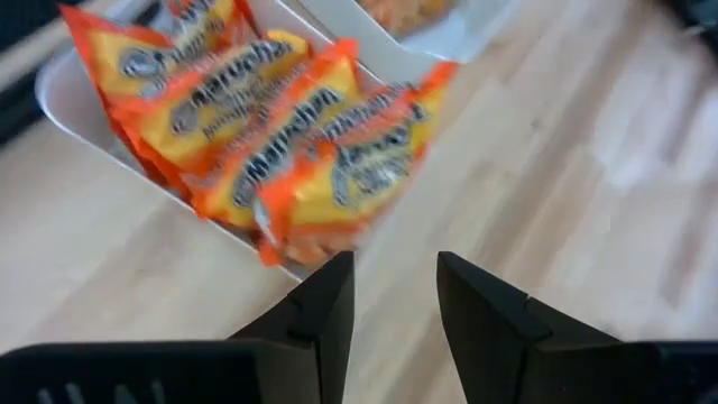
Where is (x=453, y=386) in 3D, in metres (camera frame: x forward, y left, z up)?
(0.315, -0.079, -0.158)

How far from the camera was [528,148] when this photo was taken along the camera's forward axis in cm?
38.3

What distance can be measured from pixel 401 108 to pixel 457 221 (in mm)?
177

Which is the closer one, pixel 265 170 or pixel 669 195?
pixel 265 170

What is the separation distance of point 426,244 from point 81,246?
262 mm

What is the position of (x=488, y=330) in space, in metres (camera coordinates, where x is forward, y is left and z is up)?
(0.072, -0.025, -0.025)

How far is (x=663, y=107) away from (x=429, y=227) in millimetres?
388

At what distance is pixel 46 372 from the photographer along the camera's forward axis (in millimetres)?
35

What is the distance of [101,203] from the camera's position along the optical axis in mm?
250

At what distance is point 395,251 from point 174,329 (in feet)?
0.587

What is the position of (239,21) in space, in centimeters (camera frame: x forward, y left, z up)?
(22.5, 7.7, 11.5)

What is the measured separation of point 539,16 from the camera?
418 millimetres

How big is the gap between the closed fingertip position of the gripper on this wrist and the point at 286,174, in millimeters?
72

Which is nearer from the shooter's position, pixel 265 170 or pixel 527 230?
pixel 265 170

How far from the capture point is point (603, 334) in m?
0.061

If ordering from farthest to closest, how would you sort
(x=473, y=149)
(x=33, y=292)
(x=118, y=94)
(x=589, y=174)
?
(x=589, y=174)
(x=473, y=149)
(x=33, y=292)
(x=118, y=94)

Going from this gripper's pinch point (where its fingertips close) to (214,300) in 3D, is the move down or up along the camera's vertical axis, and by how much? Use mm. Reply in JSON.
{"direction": "down", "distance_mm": 50}

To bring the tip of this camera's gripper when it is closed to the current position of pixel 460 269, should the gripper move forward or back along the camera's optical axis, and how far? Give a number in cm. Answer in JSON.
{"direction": "back", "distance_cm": 1.9}

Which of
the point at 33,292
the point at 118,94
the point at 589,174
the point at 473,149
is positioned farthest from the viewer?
the point at 589,174

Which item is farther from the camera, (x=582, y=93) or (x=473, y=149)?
(x=582, y=93)

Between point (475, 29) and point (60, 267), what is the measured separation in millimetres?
399

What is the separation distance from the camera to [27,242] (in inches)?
9.19

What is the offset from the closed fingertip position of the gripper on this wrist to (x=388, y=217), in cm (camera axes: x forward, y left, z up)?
(20.9, -1.3, 0.9)

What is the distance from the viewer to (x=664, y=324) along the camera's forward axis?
0.409m

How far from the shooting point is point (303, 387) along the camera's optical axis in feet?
0.166

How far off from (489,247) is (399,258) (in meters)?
0.095

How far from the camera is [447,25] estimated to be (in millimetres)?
365
